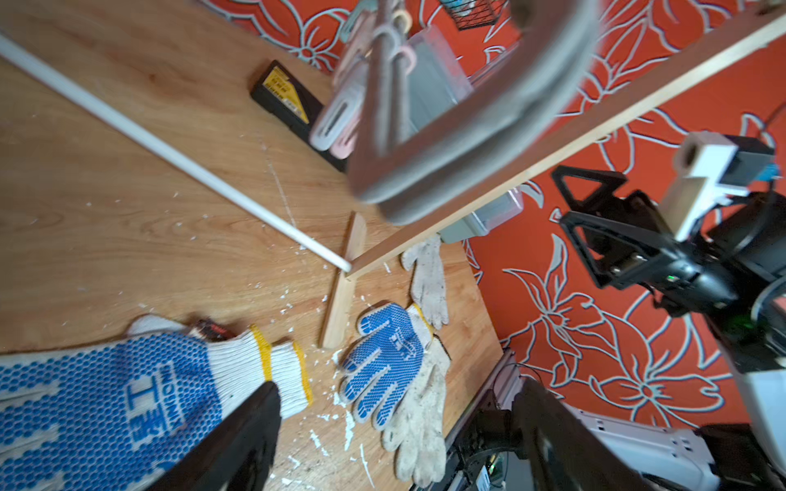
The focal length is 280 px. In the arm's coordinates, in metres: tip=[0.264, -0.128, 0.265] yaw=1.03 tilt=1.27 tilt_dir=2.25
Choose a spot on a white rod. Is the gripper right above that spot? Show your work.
White rod: at (88, 101)
Spot straight below the gripper: (188, 429)
Error right in the image: about -0.175 m
Error up in the image: about 0.232 m
Image right, in the arm's axes = (cos(yaw), sin(yaw)) = (cos(1.03), sin(1.03)) = (0.515, 0.857)
Image up, in the arm's axes = (-sin(yaw), cos(yaw)) = (-0.857, 0.515)
Move = error right * image right + error up * image up = -0.175 * (0.515, 0.857) + 0.232 * (-0.857, 0.515) = (-0.289, -0.030) m
Goal = tip + move = (0.264, -0.128) + (-0.289, -0.030) = (-0.025, -0.158) m
Distance to move = sqrt((-0.289)^2 + (-0.030)^2) = 0.291 m
Lined up (within 0.02 m)? 0.291 >= 0.02, so no
